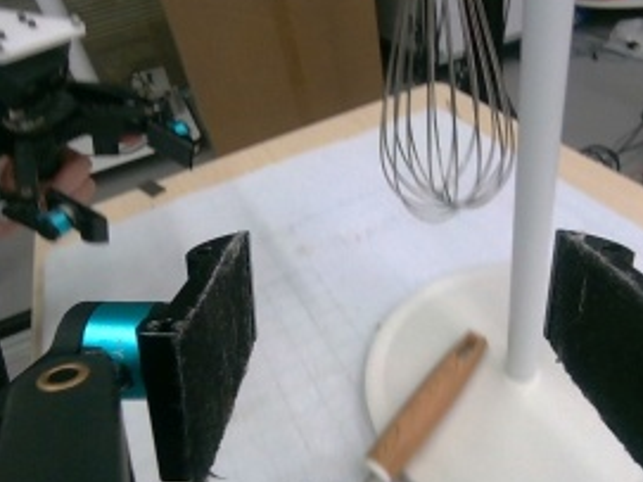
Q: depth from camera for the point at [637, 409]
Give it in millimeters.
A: 72 mm
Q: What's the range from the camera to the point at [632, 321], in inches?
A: 2.8 in
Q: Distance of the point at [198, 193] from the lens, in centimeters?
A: 61.6 cm
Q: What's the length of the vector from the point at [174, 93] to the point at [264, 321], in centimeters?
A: 209.3 cm
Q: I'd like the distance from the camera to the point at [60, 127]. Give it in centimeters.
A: 36.3 cm
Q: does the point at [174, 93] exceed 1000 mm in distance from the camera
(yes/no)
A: yes
